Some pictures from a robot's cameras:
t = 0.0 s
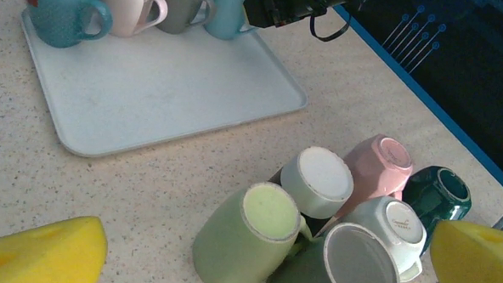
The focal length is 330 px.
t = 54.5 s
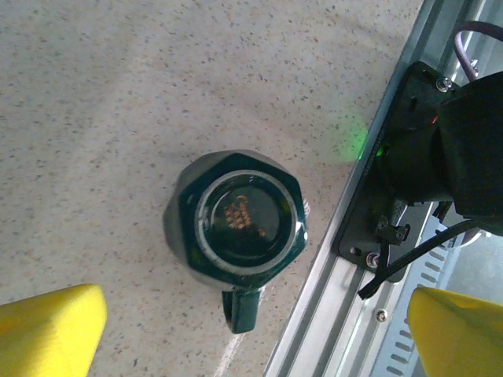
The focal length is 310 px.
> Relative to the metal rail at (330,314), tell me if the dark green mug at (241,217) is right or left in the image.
left
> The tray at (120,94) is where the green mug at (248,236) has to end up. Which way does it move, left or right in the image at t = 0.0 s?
left
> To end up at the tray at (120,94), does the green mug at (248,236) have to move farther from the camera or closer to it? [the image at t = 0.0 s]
farther
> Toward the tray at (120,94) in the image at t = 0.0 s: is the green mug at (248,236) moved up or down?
up
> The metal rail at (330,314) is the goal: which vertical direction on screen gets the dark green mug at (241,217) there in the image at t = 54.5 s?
down
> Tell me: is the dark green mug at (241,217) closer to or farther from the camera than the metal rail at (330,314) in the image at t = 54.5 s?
closer
